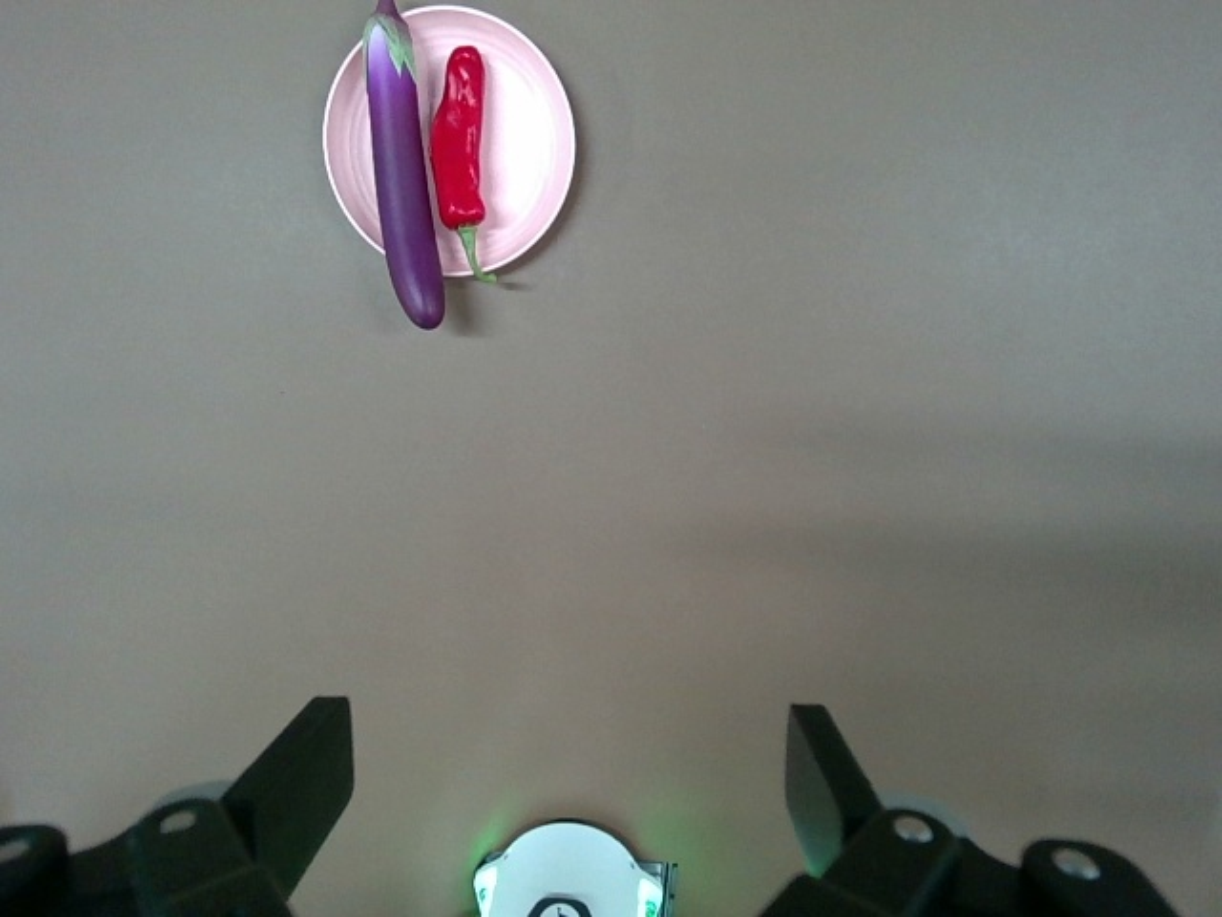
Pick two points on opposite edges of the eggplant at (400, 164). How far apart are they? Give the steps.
Real size ≈ 3.6 cm
Opposite edges: (375, 168), (424, 162)
Apparent size = √((424 − 375)² + (168 − 162)²) = 49 px
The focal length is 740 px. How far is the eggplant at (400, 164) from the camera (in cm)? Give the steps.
Depth = focal length × real size ÷ apparent size = 740 × 3.6 ÷ 49 = 54.4 cm
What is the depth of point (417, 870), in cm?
74.4
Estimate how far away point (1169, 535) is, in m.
0.642
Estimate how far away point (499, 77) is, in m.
0.577
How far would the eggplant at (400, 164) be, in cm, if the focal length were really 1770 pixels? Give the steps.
Depth = focal length × real size ÷ apparent size = 1770 × 3.6 ÷ 49 = 130.0 cm
